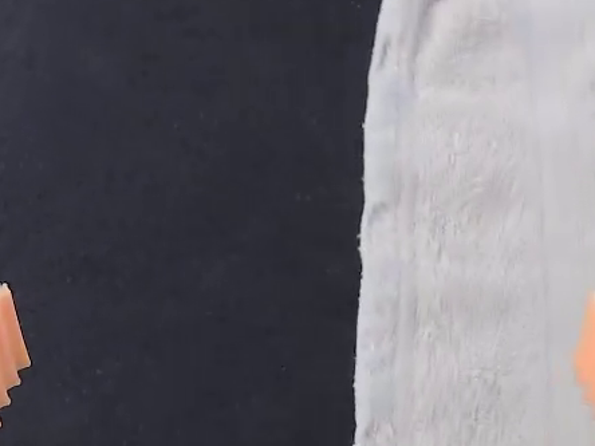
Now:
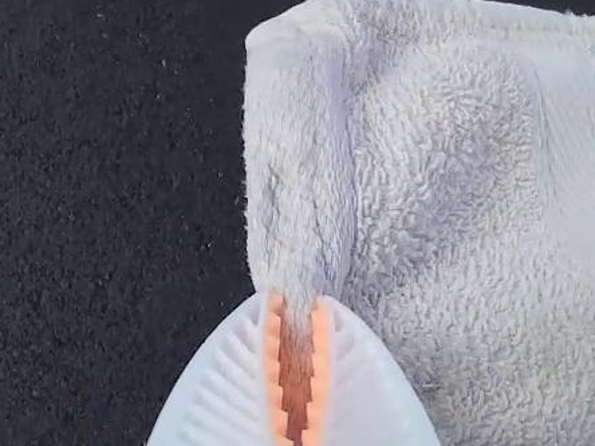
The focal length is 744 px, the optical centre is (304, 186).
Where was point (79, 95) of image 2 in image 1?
[302, 9]
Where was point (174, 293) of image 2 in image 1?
[337, 116]
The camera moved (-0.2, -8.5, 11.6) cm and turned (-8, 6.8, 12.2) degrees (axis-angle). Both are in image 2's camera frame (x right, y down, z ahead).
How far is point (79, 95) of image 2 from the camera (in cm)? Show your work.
Same point in image 1: (302, 9)
Lens distortion: too large to triangulate
Depth ≈ 16.2 cm
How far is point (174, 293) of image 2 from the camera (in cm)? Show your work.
Same point in image 1: (337, 116)
Lens distortion: small
Corrected for the turn = (337, 116) rotated by (8, -6.8, -12.2) degrees = (222, 13)
Parallax in y = 13 − 293 = -280 px
Pixels from centre = 13 − 186 = -173 px
Depth = (focal length × move down − pixels from centre × move ahead) ÷ parallax = (744 × (-8.5) − (-173) × 11.6) ÷ (-280) = (-6324 − (-2006.8)) ÷ (-280) = -4317.2 ÷ (-280) = 15.4 cm
